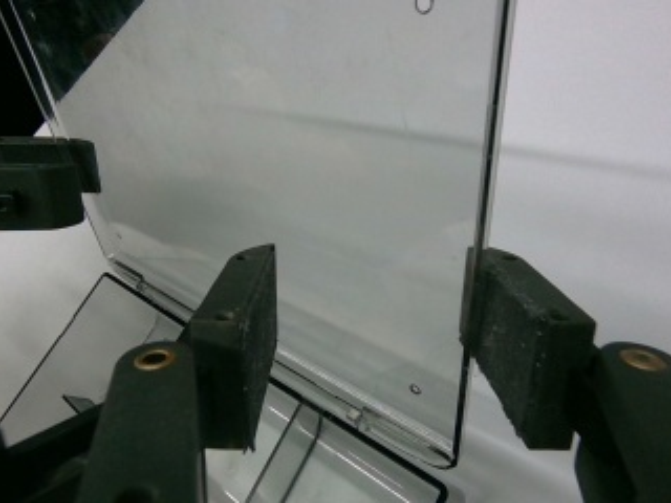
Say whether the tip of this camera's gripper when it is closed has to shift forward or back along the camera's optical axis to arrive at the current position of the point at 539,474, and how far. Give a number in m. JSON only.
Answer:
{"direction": "forward", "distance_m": 0.036}

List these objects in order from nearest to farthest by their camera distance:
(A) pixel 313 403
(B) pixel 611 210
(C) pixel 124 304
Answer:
(A) pixel 313 403
(B) pixel 611 210
(C) pixel 124 304

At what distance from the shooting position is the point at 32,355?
28.2 centimetres

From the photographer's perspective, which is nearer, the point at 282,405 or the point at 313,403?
the point at 313,403

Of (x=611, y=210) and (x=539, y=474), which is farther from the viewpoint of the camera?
(x=611, y=210)

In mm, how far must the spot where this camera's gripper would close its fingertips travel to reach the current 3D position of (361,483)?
97

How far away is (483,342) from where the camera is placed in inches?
3.69

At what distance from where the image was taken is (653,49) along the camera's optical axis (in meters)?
0.205

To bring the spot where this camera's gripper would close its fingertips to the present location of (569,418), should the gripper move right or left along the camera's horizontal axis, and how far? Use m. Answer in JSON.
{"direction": "right", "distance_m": 0.029}

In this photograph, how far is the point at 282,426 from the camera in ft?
0.627

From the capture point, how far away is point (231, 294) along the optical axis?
0.079 m

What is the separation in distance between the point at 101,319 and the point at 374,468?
0.478 feet

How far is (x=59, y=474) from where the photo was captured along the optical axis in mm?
60

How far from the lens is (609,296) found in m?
0.165

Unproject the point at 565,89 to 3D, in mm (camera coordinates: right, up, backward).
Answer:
(108, 77, -214)

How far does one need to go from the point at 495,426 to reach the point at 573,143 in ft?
0.410

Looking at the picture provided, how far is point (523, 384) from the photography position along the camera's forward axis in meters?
0.076

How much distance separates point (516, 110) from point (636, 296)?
0.342 feet

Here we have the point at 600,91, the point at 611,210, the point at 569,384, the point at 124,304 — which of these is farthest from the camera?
the point at 124,304

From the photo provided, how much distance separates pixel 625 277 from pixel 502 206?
0.055m

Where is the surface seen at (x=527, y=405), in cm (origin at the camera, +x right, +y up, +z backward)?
(3.1, -2.5, -7.4)

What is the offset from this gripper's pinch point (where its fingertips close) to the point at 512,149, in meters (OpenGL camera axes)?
(0.073, 0.053, -0.098)

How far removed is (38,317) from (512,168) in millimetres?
301

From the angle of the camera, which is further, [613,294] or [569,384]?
[613,294]

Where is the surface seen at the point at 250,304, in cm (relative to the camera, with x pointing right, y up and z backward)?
(-1.4, -0.9, -7.7)

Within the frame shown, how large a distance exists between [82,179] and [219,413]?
0.541ft

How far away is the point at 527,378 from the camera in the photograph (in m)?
0.074
